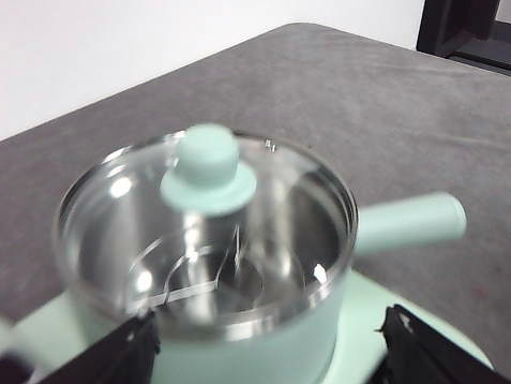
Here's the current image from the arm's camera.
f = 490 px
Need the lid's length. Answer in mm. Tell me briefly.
Around 150 mm long.
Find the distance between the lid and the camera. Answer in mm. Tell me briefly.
Roughly 274 mm from the viewpoint.
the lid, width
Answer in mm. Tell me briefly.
It measures about 103 mm.
